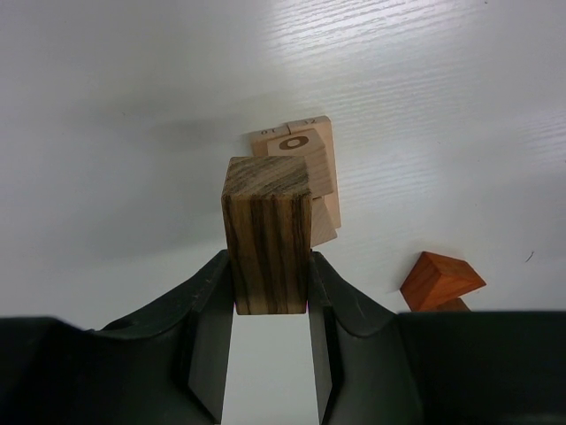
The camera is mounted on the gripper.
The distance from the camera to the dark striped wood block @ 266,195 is 116 mm.
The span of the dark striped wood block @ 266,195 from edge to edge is 30 mm.
